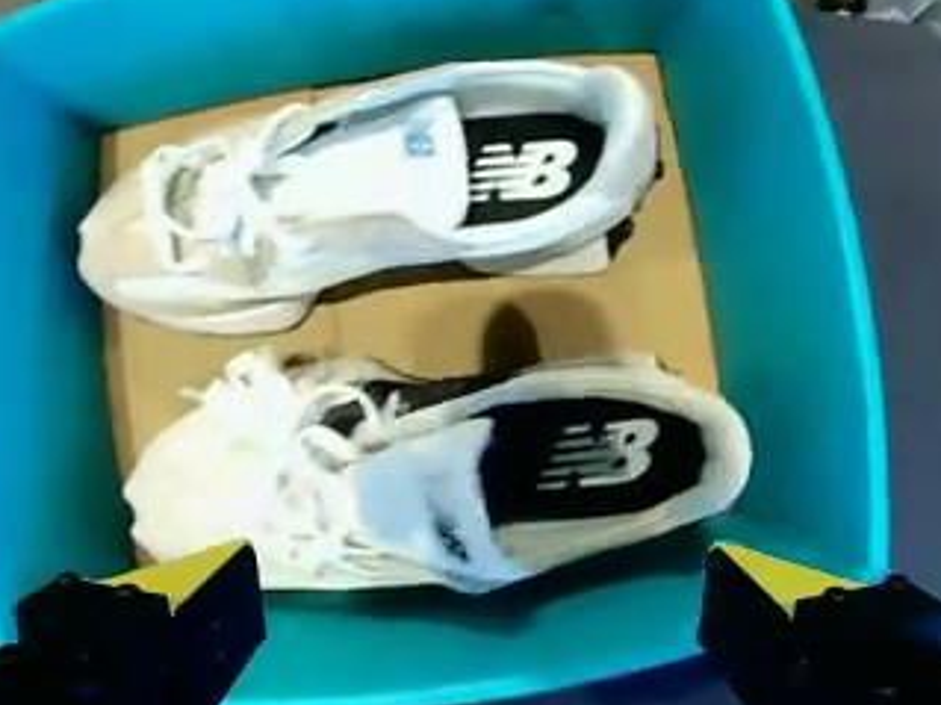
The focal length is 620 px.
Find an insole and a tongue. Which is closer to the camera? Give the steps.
Insole: pixel (532, 160), depth ~ 29.7 cm
Tongue: pixel (399, 163), depth ~ 24.9 cm
Depths: 24.9 < 29.7
Closer: tongue
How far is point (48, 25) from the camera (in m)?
0.210
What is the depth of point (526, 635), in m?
0.221
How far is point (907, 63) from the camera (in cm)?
37.9
